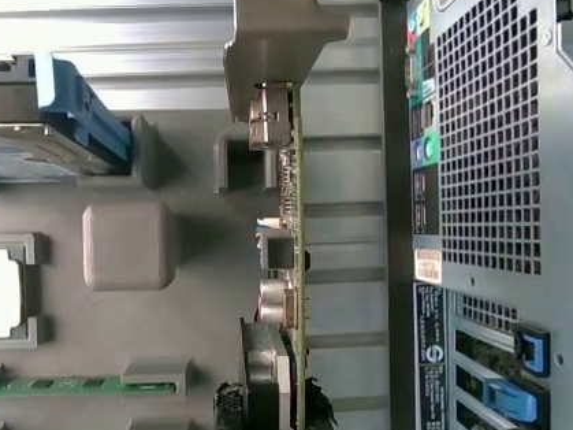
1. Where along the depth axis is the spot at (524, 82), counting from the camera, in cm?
20.4 centimeters, roughly.
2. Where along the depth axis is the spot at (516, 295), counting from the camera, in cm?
20.7 centimeters, roughly.
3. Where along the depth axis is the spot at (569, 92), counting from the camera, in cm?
17.6 centimeters, roughly.
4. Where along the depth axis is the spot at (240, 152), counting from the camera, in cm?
28.5 centimeters, roughly.
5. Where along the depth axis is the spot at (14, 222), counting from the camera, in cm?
30.1 centimeters, roughly.
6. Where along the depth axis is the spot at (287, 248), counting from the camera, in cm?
14.6 centimeters, roughly.
